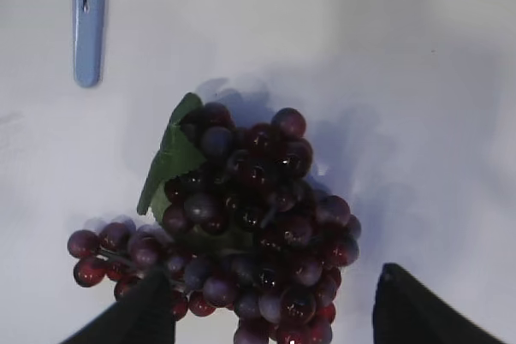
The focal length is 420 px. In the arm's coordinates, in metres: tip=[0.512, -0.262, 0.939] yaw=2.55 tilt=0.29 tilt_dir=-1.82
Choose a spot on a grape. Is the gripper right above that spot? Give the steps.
Grape: pixel (82, 244)
Where the gripper would land: (286, 210)
Error right in the image ~ -0.127 m
Error up in the image ~ -0.029 m
Image right, in the arm's axes = (cos(yaw), sin(yaw)) = (cos(2.55), sin(2.55)) = (-0.830, 0.558)
Image up, in the arm's axes = (-sin(yaw), cos(yaw)) = (-0.558, -0.830)
Move = error right * image right + error up * image up = -0.127 * (-0.830, 0.558) + (-0.029) * (-0.558, -0.830) = (0.122, -0.047) m
Goal = tip + move = (0.512, -0.262) + (0.122, -0.047) = (0.634, -0.309) m
Length of the move = sqrt(0.122**2 + (-0.047)**2) = 0.131 m
Lined up (within 0.02 m)? 0.131 >= 0.02, so no
